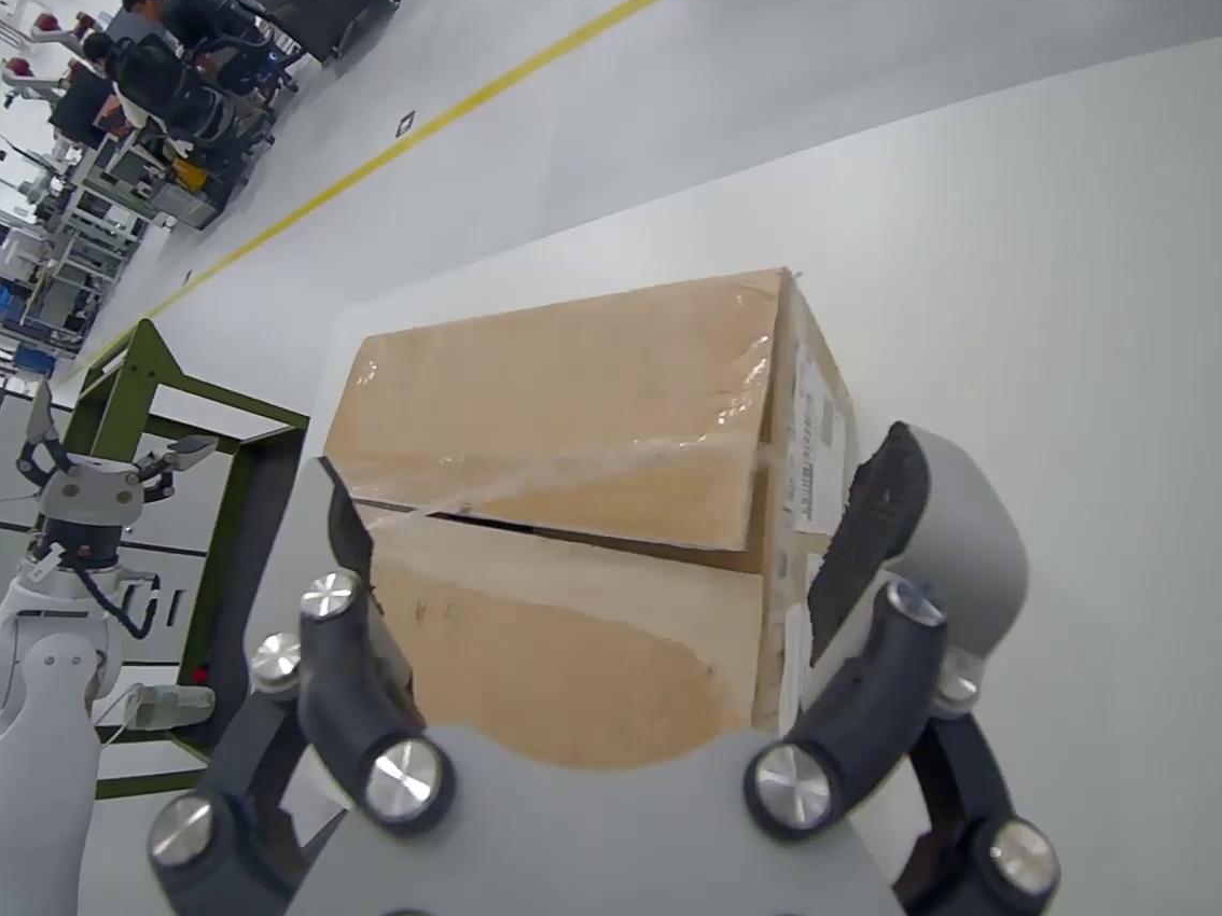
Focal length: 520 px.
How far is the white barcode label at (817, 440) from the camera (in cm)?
25.0
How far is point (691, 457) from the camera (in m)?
0.206
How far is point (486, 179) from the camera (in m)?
1.778
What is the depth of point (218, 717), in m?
0.935
